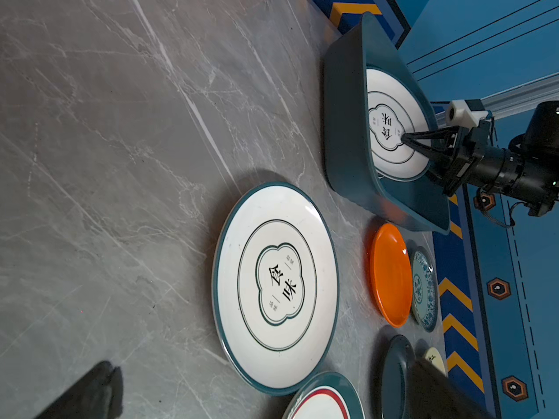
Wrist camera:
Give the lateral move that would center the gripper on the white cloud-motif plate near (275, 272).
Right by 15 millimetres.

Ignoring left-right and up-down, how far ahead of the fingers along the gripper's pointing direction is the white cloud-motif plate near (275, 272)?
About 177 millimetres.

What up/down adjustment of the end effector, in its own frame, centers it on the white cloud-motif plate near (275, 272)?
Down by 99 millimetres.

